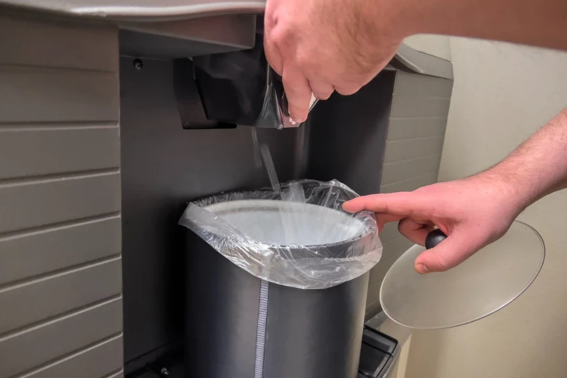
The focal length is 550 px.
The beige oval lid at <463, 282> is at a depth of 55.0 cm.
